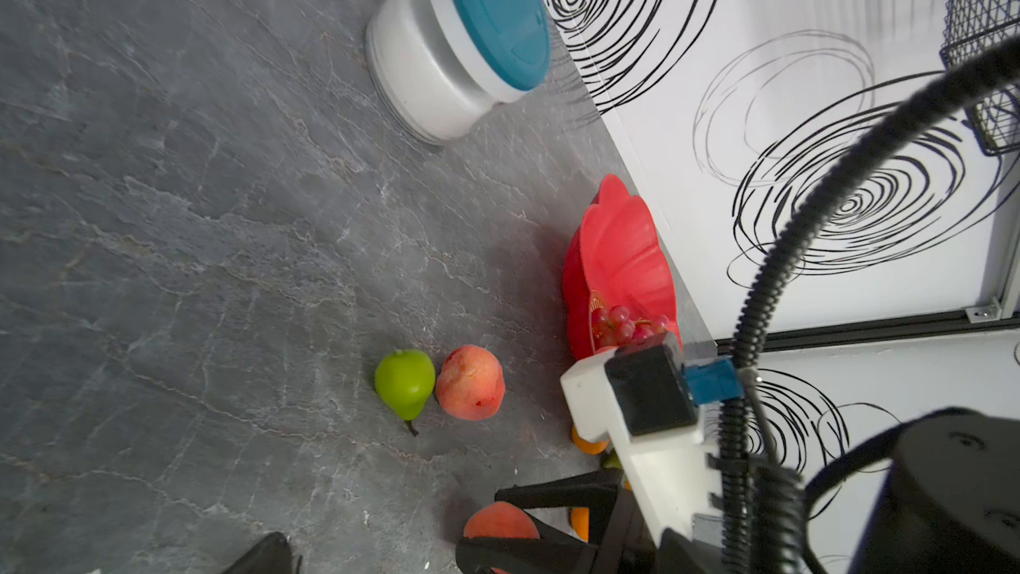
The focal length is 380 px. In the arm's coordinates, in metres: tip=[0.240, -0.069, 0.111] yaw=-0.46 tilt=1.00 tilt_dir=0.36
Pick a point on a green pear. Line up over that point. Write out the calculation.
Green pear: pixel (406, 368)
Where the gripper would land: (290, 492)
Error right in the image ≈ 0.041 m
Error up in the image ≈ 0.053 m
Image right, in the arm's axes = (cos(yaw), sin(yaw)) = (cos(-0.46), sin(-0.46)) = (0.896, -0.444)
Image up, in the arm's axes = (-sin(yaw), cos(yaw)) = (0.444, 0.896)
Move = error right × image right + error up × image up = 0.041 × (0.896, -0.444) + 0.053 × (0.444, 0.896) = (0.060, 0.029) m
New position = tip + move = (0.240, -0.069) + (0.060, 0.029) = (0.300, -0.040) m
Length of the move = √(0.060² + 0.029²) = 0.067 m
Lined up before moving (within 0.02 m)? 0.067 ≥ 0.02, so no
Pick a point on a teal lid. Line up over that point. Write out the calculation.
Teal lid: pixel (504, 16)
Where the gripper would land: (290, 492)
Error right in the image ≈ 0.054 m
Error up in the image ≈ 0.219 m
Image right, in the arm's axes = (cos(yaw), sin(yaw)) = (cos(-0.46), sin(-0.46)) = (0.896, -0.444)
Image up, in the arm's axes = (-sin(yaw), cos(yaw)) = (0.444, 0.896)
Move = error right × image right + error up × image up = 0.054 × (0.896, -0.444) + 0.219 × (0.444, 0.896) = (0.146, 0.172) m
New position = tip + move = (0.240, -0.069) + (0.146, 0.172) = (0.386, 0.103) m
Length of the move = √(0.146² + 0.172²) = 0.226 m
Lined up before moving (within 0.02 m)? 0.226 ≥ 0.02, so no
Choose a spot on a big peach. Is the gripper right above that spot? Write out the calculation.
Big peach: pixel (470, 387)
Where the gripper would land: (290, 492)
Error right in the image ≈ 0.079 m
Error up in the image ≈ 0.045 m
Image right, in the arm's axes = (cos(yaw), sin(yaw)) = (cos(-0.46), sin(-0.46)) = (0.896, -0.444)
Image up, in the arm's axes = (-sin(yaw), cos(yaw)) = (0.444, 0.896)
Move = error right × image right + error up × image up = 0.079 × (0.896, -0.444) + 0.045 × (0.444, 0.896) = (0.091, 0.005) m
New position = tip + move = (0.240, -0.069) + (0.091, 0.005) = (0.331, -0.064) m
Length of the move = √(0.091² + 0.005²) = 0.091 m
Lined up (within 0.02 m)? 0.091 ≥ 0.02, so no
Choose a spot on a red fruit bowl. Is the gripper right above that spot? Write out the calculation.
Red fruit bowl: pixel (616, 272)
Where the gripper would land: (290, 492)
Error right in the image ≈ 0.358 m
Error up in the image ≈ 0.186 m
Image right, in the arm's axes = (cos(yaw), sin(yaw)) = (cos(-0.46), sin(-0.46)) = (0.896, -0.444)
Image up, in the arm's axes = (-sin(yaw), cos(yaw)) = (0.444, 0.896)
Move = error right × image right + error up × image up = 0.358 × (0.896, -0.444) + 0.186 × (0.444, 0.896) = (0.403, 0.008) m
New position = tip + move = (0.240, -0.069) + (0.403, 0.008) = (0.643, -0.061) m
Length of the move = √(0.403² + 0.008²) = 0.403 m
Lined up (within 0.02 m)? 0.403 ≥ 0.02, so no
